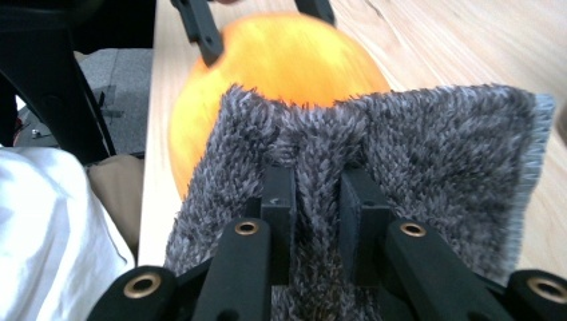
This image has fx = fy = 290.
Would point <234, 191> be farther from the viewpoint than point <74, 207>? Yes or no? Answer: no
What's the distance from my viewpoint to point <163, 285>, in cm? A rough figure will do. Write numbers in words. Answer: six centimetres
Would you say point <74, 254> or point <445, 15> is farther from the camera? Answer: point <445, 15>
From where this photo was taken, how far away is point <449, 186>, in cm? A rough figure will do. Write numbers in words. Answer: ten centimetres
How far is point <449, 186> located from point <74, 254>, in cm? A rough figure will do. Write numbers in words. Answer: twenty-seven centimetres
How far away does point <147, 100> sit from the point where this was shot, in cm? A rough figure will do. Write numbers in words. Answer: one hundred twenty-nine centimetres
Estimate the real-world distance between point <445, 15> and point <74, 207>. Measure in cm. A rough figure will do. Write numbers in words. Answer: forty-four centimetres
